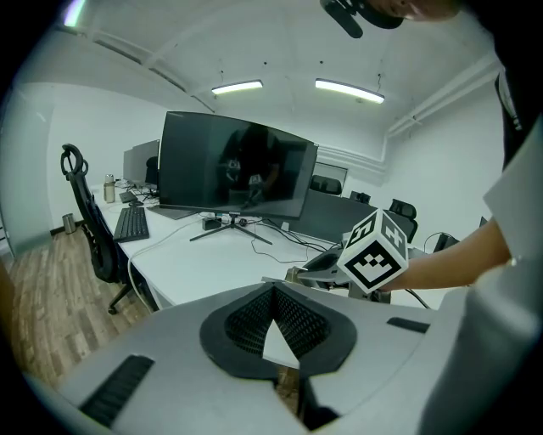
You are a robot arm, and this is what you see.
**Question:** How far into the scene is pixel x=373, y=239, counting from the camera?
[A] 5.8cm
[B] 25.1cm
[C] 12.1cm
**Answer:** C

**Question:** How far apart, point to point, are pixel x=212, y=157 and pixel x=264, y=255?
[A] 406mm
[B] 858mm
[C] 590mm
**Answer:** A

